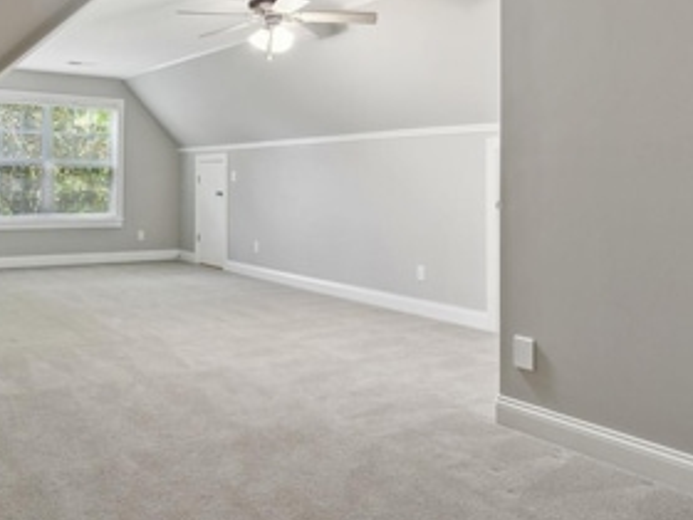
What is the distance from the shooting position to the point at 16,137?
8.16m

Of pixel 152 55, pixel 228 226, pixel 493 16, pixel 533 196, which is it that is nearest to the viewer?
pixel 533 196

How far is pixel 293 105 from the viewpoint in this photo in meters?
7.10

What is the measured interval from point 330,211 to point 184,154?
3189 mm

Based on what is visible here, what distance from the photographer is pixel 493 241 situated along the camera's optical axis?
5898 mm

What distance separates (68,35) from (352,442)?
15.2 ft

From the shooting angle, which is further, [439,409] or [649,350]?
[439,409]

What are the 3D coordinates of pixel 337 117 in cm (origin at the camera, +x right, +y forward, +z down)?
(-12, 690, -141)

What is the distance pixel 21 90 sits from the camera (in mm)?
8003

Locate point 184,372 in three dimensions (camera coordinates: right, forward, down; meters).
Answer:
(-0.99, 4.21, 0.66)

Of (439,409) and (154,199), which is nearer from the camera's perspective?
(439,409)

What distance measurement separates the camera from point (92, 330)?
5.17 m

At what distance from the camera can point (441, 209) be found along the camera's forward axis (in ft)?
20.6

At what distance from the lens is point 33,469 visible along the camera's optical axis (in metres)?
2.69

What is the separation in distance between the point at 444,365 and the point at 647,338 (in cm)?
177

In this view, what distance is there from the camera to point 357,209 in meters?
7.09

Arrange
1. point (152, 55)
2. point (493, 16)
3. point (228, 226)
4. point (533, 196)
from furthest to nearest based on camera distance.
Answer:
point (228, 226) > point (152, 55) > point (493, 16) > point (533, 196)

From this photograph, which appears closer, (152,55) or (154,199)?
(152,55)

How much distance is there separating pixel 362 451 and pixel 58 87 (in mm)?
7030

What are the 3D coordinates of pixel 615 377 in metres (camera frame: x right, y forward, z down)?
(1.04, 3.23, 0.45)

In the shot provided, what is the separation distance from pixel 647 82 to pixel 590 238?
0.67m

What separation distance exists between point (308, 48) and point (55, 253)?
455 cm

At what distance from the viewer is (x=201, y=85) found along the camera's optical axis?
7.65m
